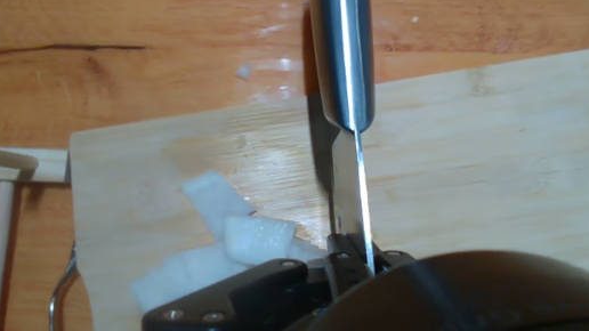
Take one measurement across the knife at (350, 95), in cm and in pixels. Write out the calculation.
True size ≈ 1.8 cm
Opposite edges: (322, 97), (373, 94)
Apparent size = sqrt((373 - 322)^2 + (97 - 94)^2) = 51 px
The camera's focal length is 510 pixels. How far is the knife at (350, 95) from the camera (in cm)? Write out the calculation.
Distance = focal length * true size / apparent size = 510 * 1.8 / 51 = 18.0 cm
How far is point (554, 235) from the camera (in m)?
0.275
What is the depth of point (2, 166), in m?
0.273
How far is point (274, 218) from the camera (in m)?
0.288
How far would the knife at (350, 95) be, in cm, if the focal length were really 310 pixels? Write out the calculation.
Distance = focal length * true size / apparent size = 310 * 1.8 / 51 = 10.9 cm
